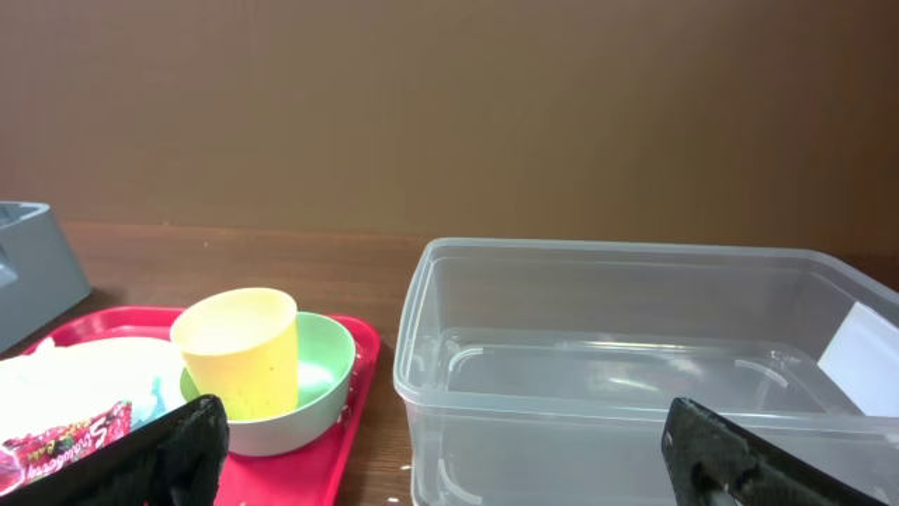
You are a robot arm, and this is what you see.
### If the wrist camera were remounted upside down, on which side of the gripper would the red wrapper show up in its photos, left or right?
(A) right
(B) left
A

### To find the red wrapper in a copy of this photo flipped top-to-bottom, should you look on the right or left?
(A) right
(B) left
B

